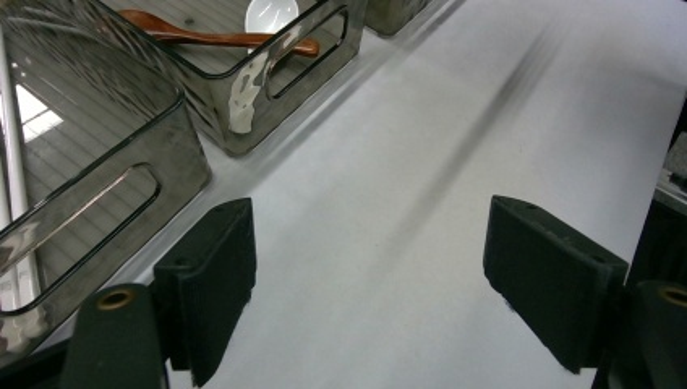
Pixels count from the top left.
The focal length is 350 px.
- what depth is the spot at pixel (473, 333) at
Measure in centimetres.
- 20.6 cm
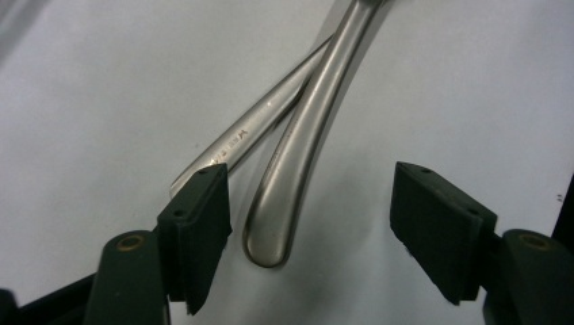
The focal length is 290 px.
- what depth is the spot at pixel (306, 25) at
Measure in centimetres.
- 12.9 cm
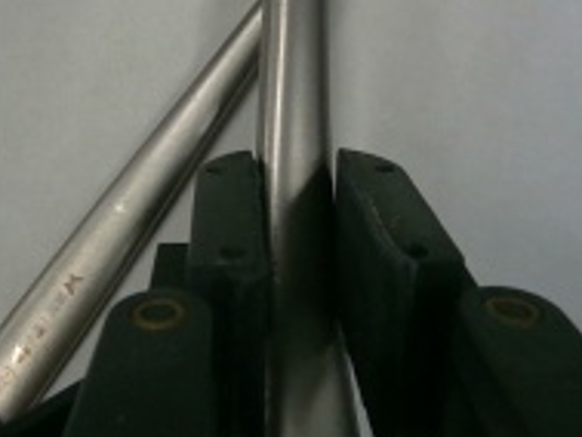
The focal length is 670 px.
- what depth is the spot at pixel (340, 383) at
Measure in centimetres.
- 8.5 cm
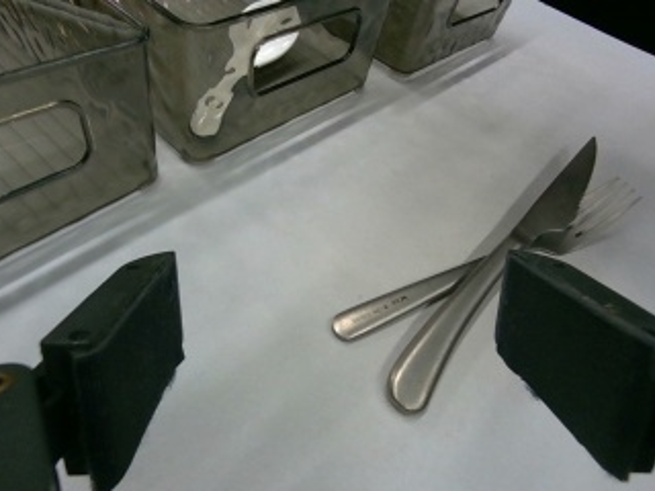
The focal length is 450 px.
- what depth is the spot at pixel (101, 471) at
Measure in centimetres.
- 6.7 cm
